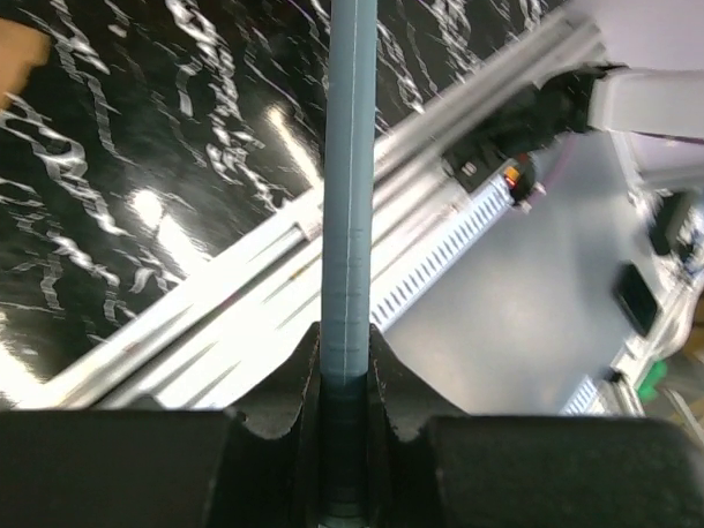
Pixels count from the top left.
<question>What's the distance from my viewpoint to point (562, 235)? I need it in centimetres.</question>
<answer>68.0 centimetres</answer>
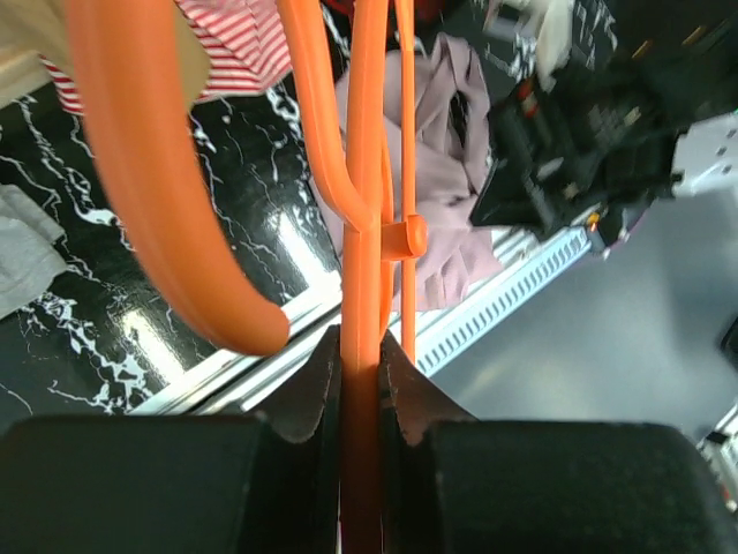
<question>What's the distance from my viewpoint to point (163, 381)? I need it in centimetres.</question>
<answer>45.7 centimetres</answer>
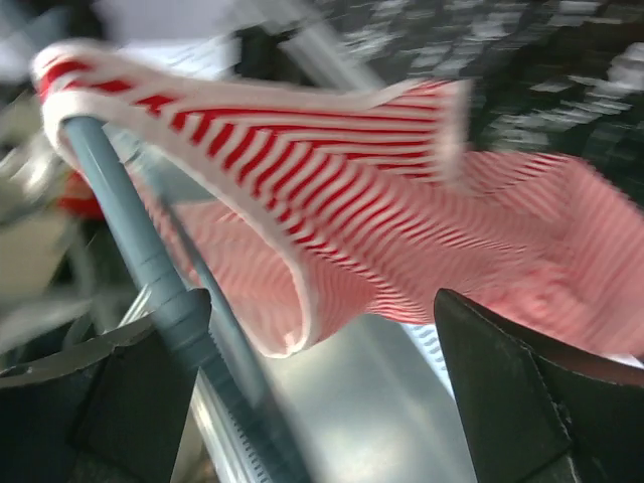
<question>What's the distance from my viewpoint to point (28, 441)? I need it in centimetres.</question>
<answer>6.0 centimetres</answer>
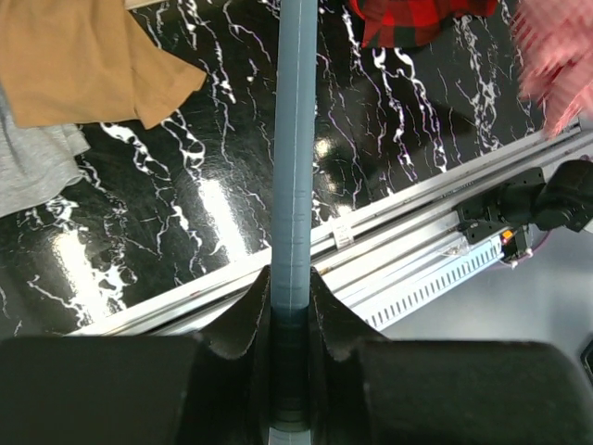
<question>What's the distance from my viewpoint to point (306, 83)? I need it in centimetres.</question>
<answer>9.6 centimetres</answer>
